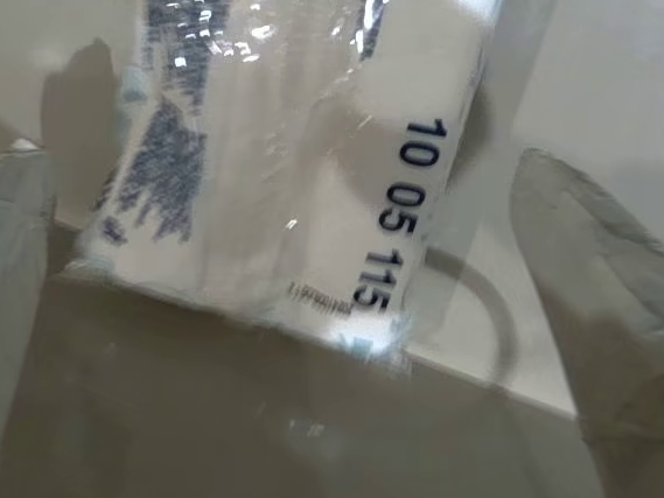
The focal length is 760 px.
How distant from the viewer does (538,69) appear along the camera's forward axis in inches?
9.10

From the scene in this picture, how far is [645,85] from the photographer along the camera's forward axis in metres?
0.230

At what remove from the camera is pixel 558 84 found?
232 mm

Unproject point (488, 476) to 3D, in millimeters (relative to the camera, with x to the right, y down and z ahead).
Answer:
(47, 71, 249)

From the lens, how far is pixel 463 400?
268 millimetres

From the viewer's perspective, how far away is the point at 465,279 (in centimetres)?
26.0

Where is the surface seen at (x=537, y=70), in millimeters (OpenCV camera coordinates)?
(59, -52, 231)

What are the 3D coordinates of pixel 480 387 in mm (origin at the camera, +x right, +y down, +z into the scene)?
(49, 47, 271)

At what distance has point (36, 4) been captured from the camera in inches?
9.46

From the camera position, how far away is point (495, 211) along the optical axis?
9.87 inches

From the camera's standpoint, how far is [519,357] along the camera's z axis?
27.0 cm

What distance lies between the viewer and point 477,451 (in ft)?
0.841
